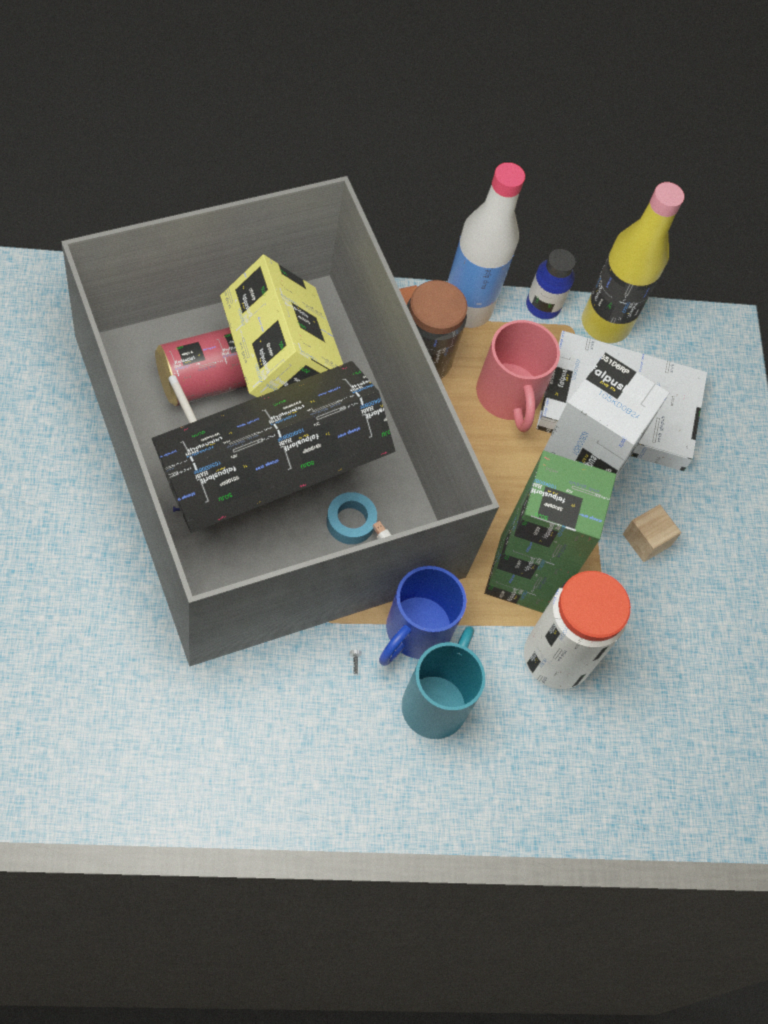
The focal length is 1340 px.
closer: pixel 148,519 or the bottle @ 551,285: pixel 148,519
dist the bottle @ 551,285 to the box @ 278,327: 36 cm
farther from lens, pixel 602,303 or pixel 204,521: pixel 602,303
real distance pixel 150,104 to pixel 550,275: 121 cm
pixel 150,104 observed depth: 242 cm
